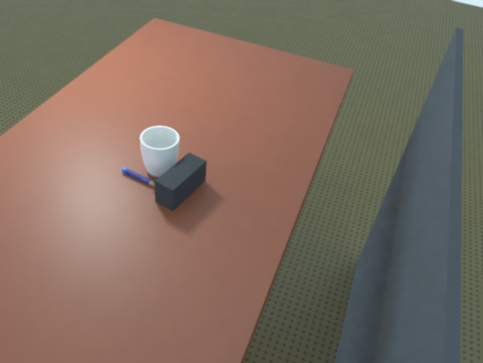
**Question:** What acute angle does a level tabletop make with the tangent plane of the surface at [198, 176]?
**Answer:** about 90°

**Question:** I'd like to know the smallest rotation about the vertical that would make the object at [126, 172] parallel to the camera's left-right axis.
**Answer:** about 28°

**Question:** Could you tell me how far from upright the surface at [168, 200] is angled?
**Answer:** about 0°

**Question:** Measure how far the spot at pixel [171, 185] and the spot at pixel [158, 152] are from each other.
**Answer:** about 9.0 centimeters

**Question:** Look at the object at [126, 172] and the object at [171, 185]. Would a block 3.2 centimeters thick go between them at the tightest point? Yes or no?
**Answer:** no

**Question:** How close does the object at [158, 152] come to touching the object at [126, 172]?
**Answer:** about 1.7 centimeters

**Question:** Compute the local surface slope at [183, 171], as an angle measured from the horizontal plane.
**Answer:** about 0°

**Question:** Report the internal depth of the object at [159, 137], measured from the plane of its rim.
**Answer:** about 8.7 centimeters

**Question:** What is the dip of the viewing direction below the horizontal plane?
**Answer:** about 42°

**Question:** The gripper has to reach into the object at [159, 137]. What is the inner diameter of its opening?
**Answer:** about 7.8 centimeters

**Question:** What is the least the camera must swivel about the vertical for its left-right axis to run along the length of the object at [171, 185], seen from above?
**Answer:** about 58°

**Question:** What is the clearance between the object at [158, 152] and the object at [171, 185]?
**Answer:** about 1.8 centimeters

